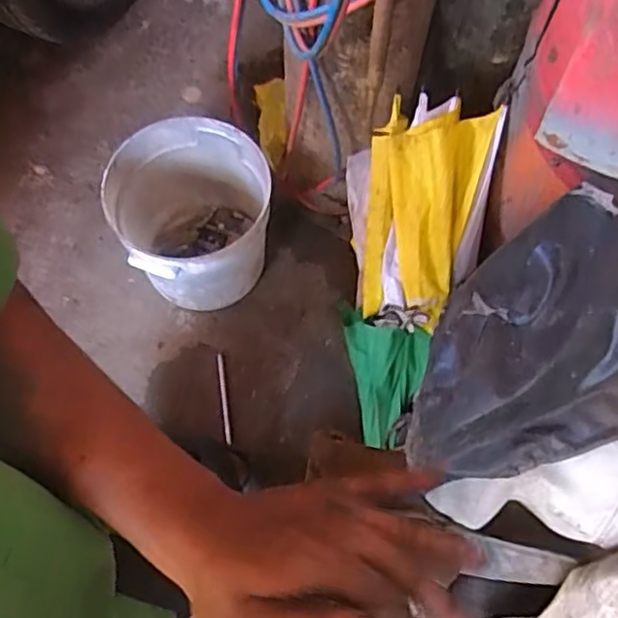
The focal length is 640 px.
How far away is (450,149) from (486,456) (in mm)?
545

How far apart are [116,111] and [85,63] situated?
14.1cm

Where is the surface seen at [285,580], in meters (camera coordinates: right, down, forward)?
(-0.011, 0.126, 0.295)

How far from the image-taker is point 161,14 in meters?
1.774

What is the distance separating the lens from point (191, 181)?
144.2 cm

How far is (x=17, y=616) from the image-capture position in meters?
0.286

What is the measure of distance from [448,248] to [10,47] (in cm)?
126.2

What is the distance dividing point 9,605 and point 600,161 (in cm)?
45.4

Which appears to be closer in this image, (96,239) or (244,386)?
(244,386)

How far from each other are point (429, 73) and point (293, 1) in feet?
1.083

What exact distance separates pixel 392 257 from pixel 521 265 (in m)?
0.387

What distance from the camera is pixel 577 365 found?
72.2 cm

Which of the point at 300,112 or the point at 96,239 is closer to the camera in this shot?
the point at 300,112

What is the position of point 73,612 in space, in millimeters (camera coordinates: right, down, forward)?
(-123, 158, 332)

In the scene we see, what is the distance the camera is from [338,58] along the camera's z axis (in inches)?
42.23

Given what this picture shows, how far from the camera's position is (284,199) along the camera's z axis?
1.522m

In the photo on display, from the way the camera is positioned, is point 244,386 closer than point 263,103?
Yes

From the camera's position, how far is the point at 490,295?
845 mm

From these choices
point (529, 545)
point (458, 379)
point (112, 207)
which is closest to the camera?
point (458, 379)

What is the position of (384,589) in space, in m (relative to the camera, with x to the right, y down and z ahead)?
(0.036, 0.135, 0.306)

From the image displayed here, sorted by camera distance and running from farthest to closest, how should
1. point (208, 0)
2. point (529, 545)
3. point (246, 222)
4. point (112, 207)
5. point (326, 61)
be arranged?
point (208, 0) → point (246, 222) → point (112, 207) → point (326, 61) → point (529, 545)

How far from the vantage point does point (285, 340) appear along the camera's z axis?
1.403 metres

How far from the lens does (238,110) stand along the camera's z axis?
1.644 meters
